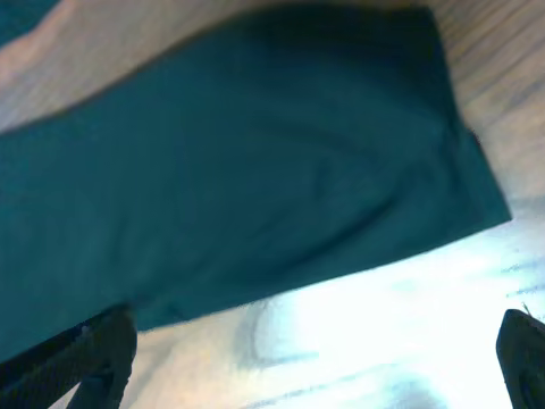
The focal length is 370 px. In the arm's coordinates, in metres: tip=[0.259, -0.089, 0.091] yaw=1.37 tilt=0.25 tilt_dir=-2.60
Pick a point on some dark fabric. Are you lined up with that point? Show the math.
Dark fabric: at (271, 166)
Spot straight below the gripper: (350, 222)
Gap right in the image: about -0.042 m
Gap up in the image: about 0.029 m
Image right, in the arm's axes = (cos(yaw), sin(yaw)) = (cos(1.37), sin(1.37)) = (0.199, 0.980)
Image up, in the arm's axes = (-sin(yaw), cos(yaw)) = (-0.980, 0.199)
Move = gap right * image right + gap up * image up = -0.042 * (0.199, 0.980) + 0.029 * (-0.980, 0.199) = (-0.037, -0.035) m
Goal = tip + move = (0.259, -0.089) + (-0.037, -0.035) = (0.222, -0.124) m
Length of the move = sqrt((-0.037)^2 + (-0.035)^2) = 0.051 m
Lined up (within 0.02 m)? 0.051 >= 0.02, so no
